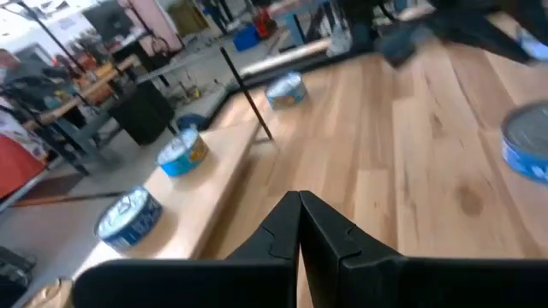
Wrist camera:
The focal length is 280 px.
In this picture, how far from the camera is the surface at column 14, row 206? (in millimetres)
3761
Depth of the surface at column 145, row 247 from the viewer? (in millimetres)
350
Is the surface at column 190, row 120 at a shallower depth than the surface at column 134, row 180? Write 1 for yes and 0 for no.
1
